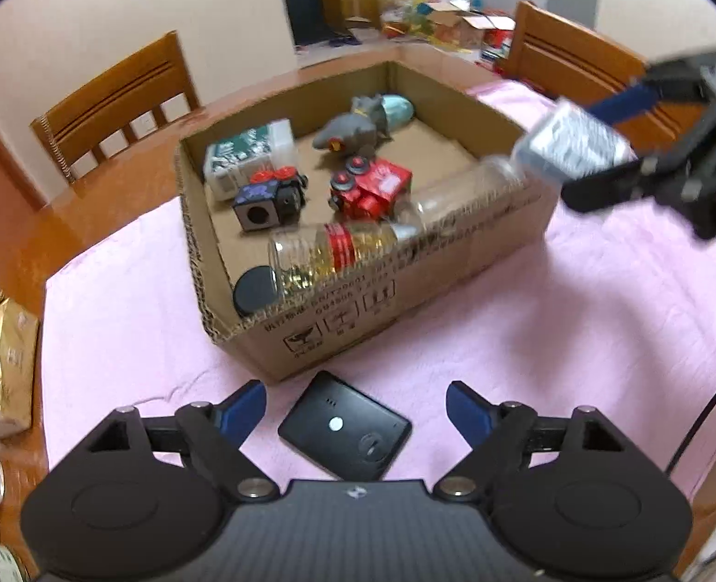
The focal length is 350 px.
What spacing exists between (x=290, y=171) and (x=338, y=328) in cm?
14.2

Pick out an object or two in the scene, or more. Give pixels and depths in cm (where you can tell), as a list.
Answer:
- green-label container (250, 156): 26.4 cm
- dark toy block (268, 199): 24.0 cm
- red toy block (372, 188): 23.9 cm
- pink cloth (522, 345): 21.0 cm
- grey figurine (351, 128): 26.9 cm
- clear plastic case (573, 142)

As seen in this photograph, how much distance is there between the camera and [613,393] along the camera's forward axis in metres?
0.181

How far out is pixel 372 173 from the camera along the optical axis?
0.245m

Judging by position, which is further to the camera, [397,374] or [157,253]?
[157,253]

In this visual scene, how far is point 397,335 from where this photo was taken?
224 mm

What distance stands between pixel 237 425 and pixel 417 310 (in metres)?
0.152

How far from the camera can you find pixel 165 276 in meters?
0.273

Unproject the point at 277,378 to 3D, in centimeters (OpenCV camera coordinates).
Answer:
(-5.0, 5.4, 20.3)

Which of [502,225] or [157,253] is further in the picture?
[157,253]

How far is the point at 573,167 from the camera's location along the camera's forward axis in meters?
0.127

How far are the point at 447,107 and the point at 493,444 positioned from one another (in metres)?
0.307

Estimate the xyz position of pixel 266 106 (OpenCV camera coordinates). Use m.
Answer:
(-0.091, -0.186, 0.301)

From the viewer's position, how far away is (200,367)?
0.223m

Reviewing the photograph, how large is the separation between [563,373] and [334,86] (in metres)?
0.340

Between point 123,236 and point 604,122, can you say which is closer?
point 604,122

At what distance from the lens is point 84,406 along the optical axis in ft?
0.691

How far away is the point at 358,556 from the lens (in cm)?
4.1
